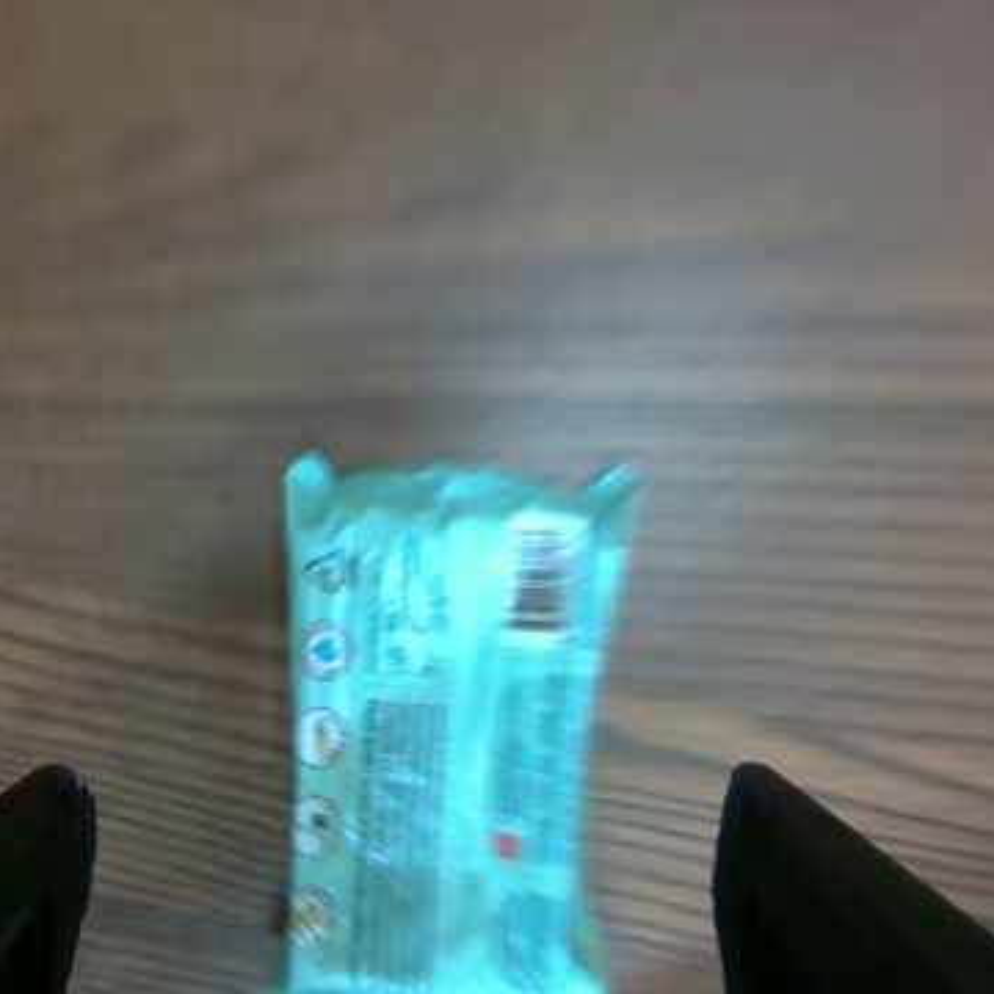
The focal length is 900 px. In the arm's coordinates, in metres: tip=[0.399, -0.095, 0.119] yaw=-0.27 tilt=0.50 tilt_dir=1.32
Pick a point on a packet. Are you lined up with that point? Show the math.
Packet: at (459, 561)
Where the gripper would land: (391, 673)
Offset right in the picture: about 0.015 m
Offset up in the picture: about 0.025 m
Picture right, in the arm's axes = (cos(yaw), sin(yaw)) = (cos(-0.27), sin(-0.27)) = (0.964, -0.267)
Picture up, in the arm's axes = (-sin(yaw), cos(yaw)) = (0.267, 0.964)
Move = offset right * picture right + offset up * picture up = 0.015 * (0.964, -0.267) + 0.025 * (0.267, 0.964) = (0.021, 0.020) m
New position = tip + move = (0.399, -0.095) + (0.021, 0.020) = (0.420, -0.075) m
Distance to move = sqrt(0.021^2 + 0.020^2) = 0.029 m
Lined up (within 0.02 m)? 0.029 >= 0.02, so no
